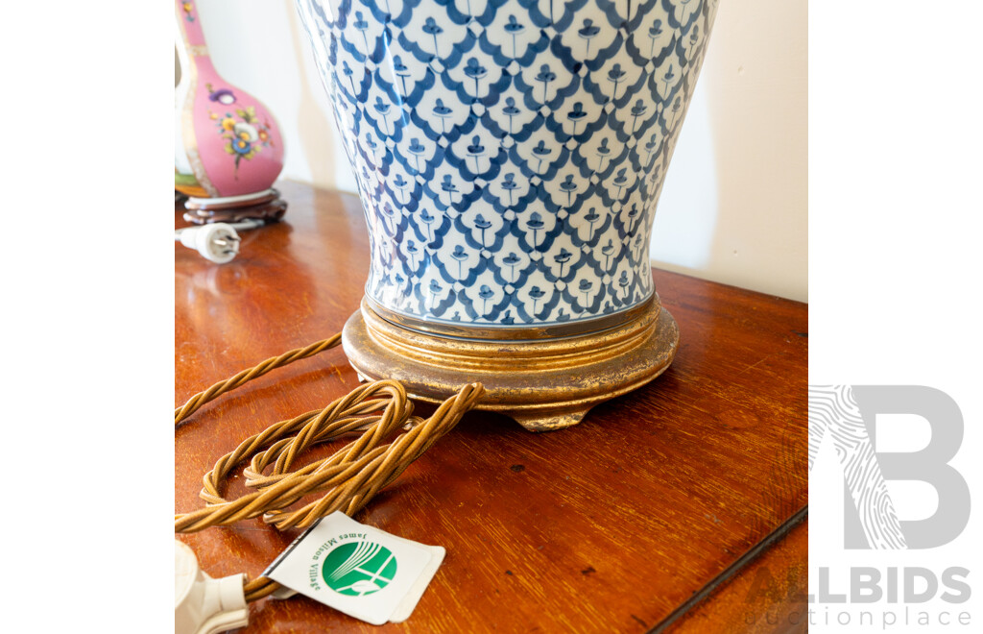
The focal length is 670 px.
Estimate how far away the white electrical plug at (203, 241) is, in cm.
79.2
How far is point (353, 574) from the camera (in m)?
0.278
